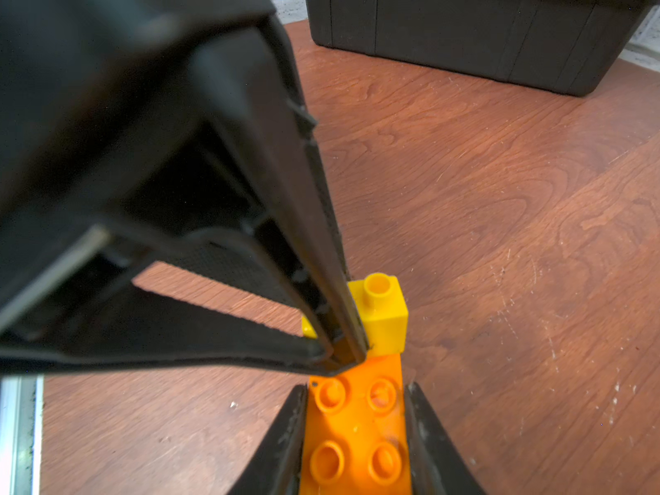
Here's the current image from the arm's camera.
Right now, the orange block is 0.02m from the gripper tips.
